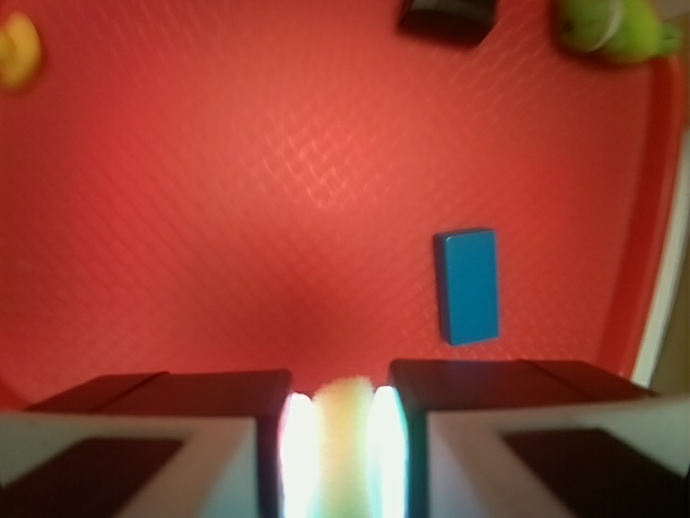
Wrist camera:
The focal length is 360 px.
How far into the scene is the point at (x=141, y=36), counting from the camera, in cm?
16.5
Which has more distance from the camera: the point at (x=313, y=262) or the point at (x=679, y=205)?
point at (x=679, y=205)
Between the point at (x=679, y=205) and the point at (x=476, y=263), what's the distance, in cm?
16.6
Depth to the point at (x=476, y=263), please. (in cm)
19.3
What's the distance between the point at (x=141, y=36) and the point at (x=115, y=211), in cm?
8.8
